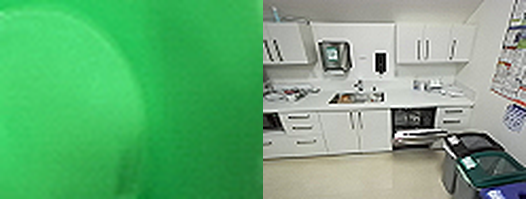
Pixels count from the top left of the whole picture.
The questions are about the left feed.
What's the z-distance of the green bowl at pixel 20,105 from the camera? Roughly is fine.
Depth: 18 centimeters.
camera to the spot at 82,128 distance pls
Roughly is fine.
Close to 16 centimeters.
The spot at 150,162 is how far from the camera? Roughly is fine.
It's 14 centimeters away.
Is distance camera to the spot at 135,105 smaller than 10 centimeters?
No
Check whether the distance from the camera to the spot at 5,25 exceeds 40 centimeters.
No
